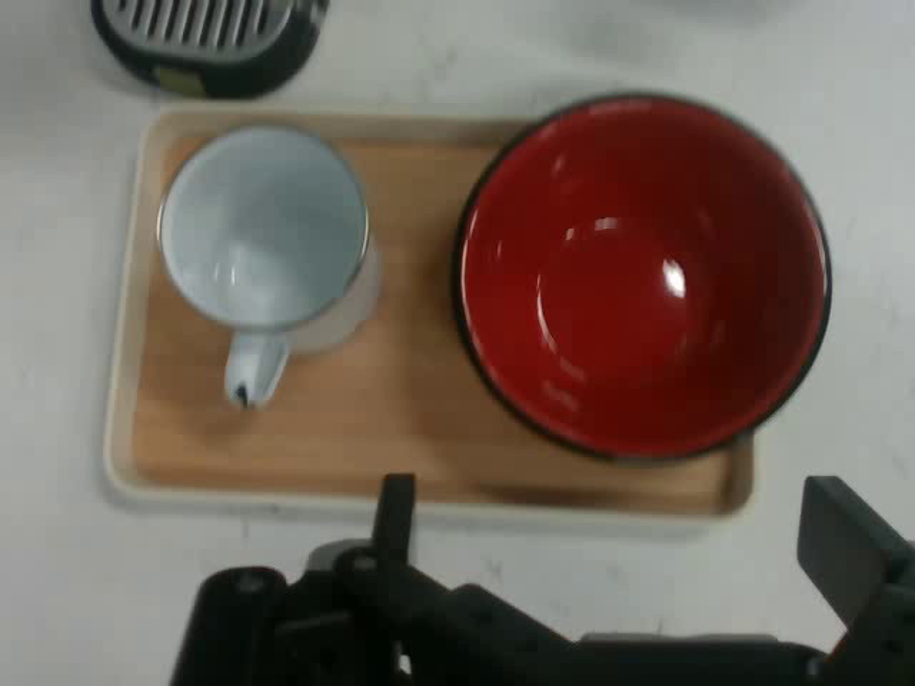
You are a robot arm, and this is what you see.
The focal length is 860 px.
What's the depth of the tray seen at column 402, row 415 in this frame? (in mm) 419 millimetres.
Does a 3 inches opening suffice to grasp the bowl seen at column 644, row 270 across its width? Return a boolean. False
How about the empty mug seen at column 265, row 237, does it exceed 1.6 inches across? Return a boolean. True
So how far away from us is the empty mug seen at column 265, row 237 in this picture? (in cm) 38.3 centimetres.
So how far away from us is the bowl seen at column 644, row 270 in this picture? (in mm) 419 millimetres.
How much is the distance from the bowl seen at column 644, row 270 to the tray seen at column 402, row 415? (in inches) 5.4 inches.
